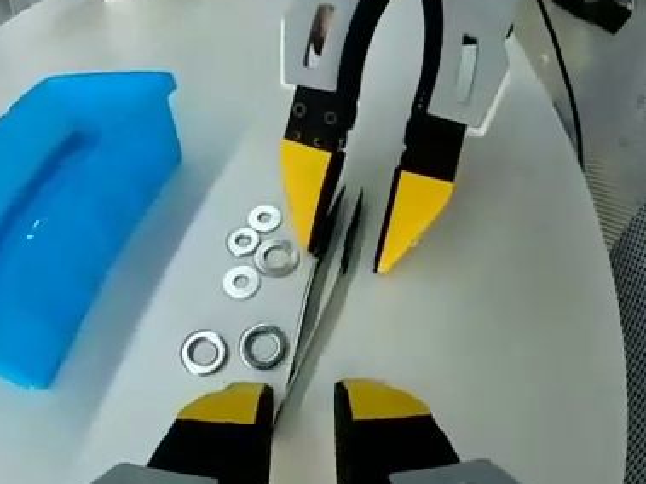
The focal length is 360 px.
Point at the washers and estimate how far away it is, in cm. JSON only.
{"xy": [263, 348], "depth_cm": 13.3}
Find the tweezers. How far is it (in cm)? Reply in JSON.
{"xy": [319, 297], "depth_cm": 14.6}
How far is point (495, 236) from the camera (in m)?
0.162
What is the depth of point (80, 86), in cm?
18.5
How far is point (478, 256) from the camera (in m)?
0.155
